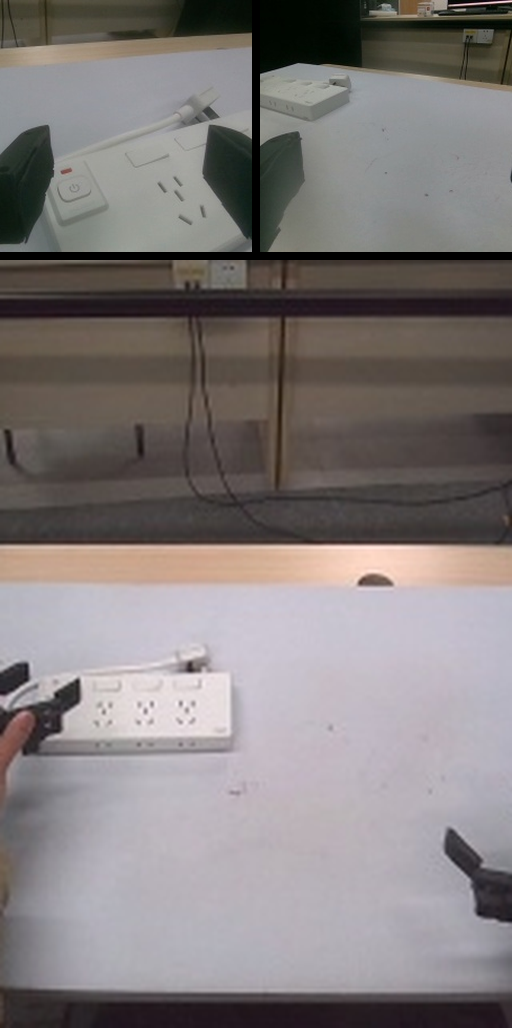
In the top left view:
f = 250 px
Question: Checking: how far is the power strip located at <159, 198> from my camera right now? Roughly is fine.
Answer: 6 in

Question: In this picture, how far from the camera is the power button located at <74, 189>? Roughly is fine.
Answer: 5 in

Question: distance from point <84, 157> to the power button located at <74, 189>? Roughly is fine.
Answer: 1 in

Question: Measured from the camera, is point <119, 44> farther than point <228, 83>?
Answer: yes

Question: How far would I have to move to get from the power strip located at <159, 198> to point <97, 30> in a straight line? Roughly is fine.
Answer: 59 in

